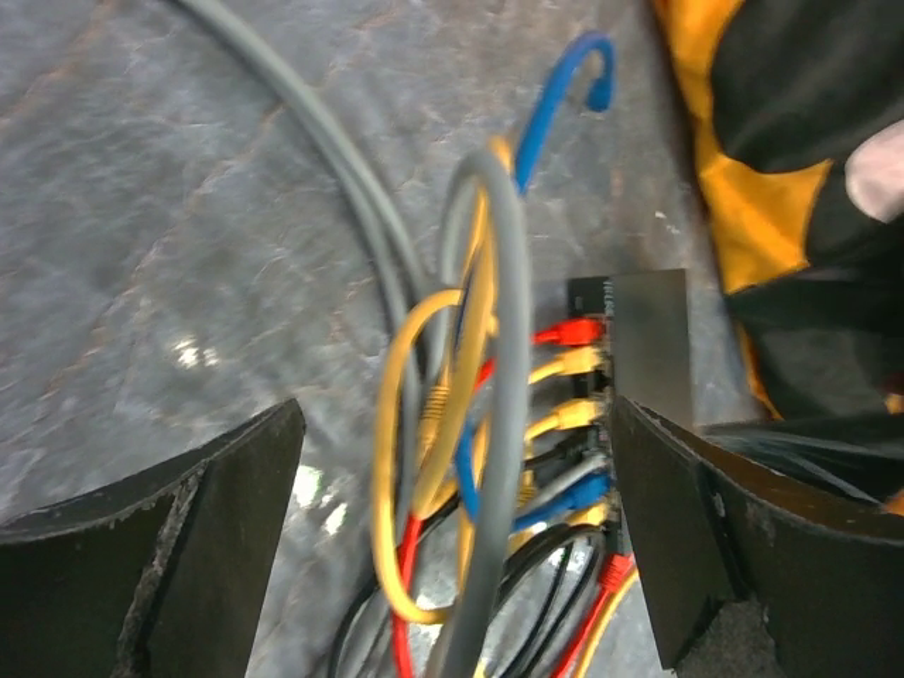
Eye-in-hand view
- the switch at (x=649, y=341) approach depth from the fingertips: 13 cm.
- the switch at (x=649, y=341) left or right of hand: Right.
